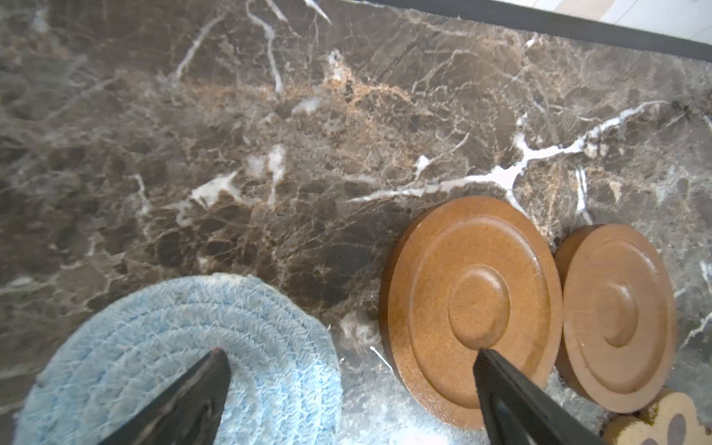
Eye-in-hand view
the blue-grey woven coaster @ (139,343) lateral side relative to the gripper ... left
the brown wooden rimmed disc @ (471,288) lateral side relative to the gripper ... right
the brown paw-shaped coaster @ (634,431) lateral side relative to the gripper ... right
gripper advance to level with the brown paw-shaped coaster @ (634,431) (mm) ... 23
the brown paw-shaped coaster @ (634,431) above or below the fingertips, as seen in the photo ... below
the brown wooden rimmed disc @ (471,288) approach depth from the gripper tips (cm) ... 4.3
